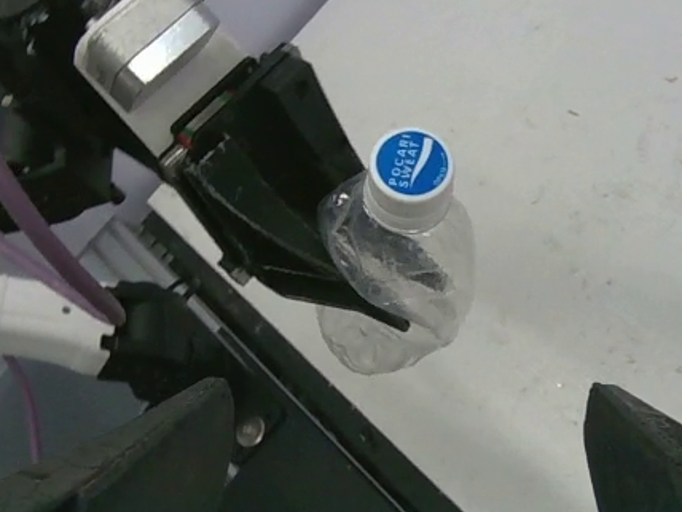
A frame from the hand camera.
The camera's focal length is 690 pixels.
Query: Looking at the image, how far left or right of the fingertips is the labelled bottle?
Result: left 0.006m
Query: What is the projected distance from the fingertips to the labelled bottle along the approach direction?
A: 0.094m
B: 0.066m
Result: A
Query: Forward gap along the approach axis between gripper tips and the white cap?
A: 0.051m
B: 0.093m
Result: B
